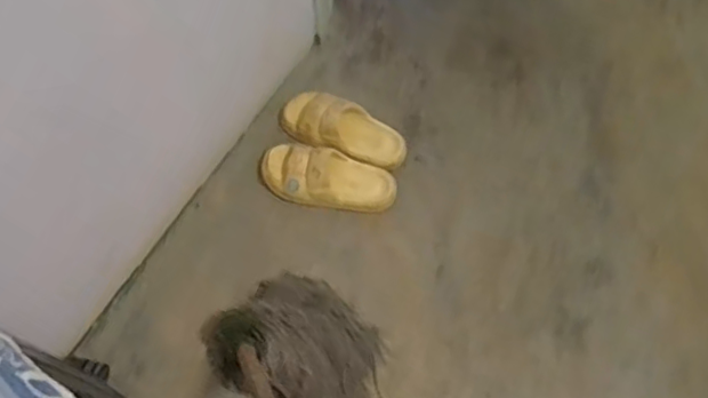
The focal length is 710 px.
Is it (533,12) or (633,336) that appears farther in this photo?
(533,12)

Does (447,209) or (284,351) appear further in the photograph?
(447,209)

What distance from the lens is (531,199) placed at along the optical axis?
1.423 meters

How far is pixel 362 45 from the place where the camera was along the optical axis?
1571mm

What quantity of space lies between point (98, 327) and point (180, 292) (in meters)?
0.161

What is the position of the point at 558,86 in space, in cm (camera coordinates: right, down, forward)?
(43.8, -24.0, 151.6)

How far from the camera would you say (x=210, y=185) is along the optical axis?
1407mm

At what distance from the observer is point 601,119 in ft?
4.856

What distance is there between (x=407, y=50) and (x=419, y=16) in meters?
0.097

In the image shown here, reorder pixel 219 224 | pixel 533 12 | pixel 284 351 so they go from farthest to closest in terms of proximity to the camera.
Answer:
pixel 533 12 → pixel 219 224 → pixel 284 351

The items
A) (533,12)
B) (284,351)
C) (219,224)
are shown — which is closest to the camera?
(284,351)

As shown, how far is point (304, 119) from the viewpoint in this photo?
1443 millimetres

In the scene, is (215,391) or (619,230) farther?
(619,230)

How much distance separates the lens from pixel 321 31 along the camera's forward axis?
1532 millimetres

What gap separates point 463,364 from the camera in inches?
50.91

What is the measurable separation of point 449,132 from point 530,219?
0.815 ft

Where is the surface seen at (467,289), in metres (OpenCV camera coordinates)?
(0.215, 0.171, 1.340)

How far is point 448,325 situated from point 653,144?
0.574 m

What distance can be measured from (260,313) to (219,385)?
0.505 feet

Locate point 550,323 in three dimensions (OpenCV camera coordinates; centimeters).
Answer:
(36.4, 22.9, 131.2)

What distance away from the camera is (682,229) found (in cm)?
138.4

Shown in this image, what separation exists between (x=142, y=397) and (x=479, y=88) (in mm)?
912

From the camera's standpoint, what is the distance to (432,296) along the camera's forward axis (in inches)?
52.62
